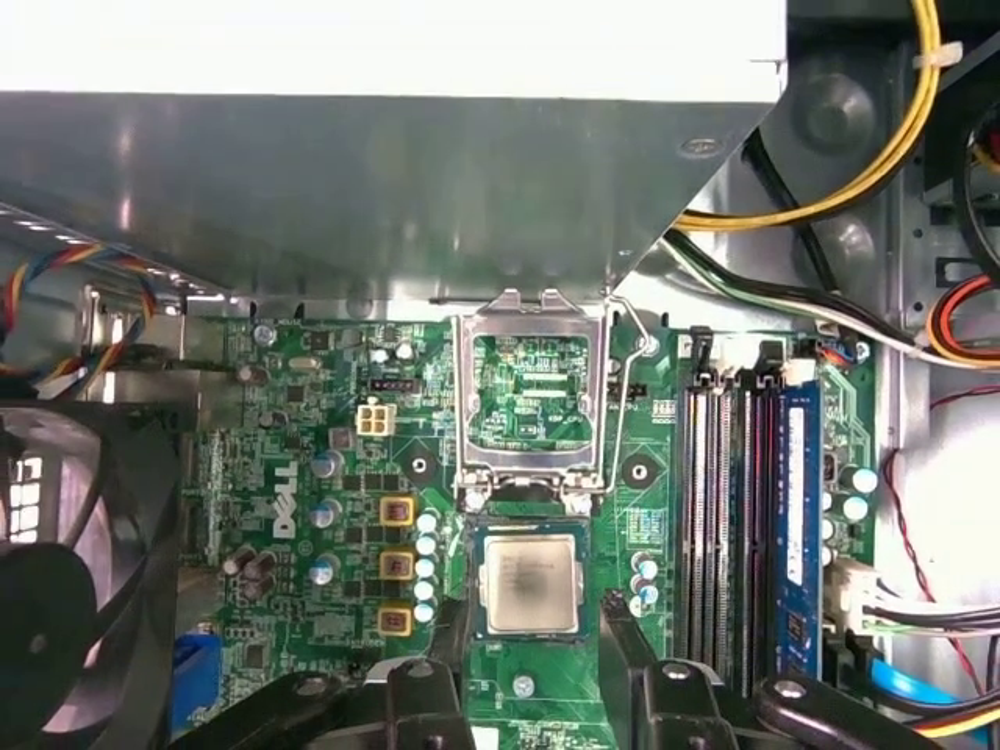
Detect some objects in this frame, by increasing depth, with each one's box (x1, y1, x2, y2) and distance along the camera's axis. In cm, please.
- white cable connector: [912, 42, 964, 69], 14.5 cm
- black cooling fan: [0, 402, 180, 750], 14.8 cm
- yellow cable bundle: [673, 0, 941, 231], 15.7 cm
- blue cable: [869, 659, 988, 745], 18.7 cm
- blue RAM module: [772, 381, 823, 677], 18.8 cm
- multicolored wire bundle: [925, 275, 1000, 367], 19.0 cm
- white cable connector: [823, 558, 880, 634], 19.0 cm
- white cable connector: [783, 358, 819, 388], 19.2 cm
- white cable connector: [712, 334, 762, 378], 19.5 cm
- multicolored wire bundle: [819, 339, 856, 367], 19.8 cm
- green motherboard: [183, 320, 873, 748], 20.4 cm
- multicolored wire bundle: [658, 228, 995, 369], 20.8 cm
- metal CPU socket bracket: [453, 289, 609, 514], 21.1 cm

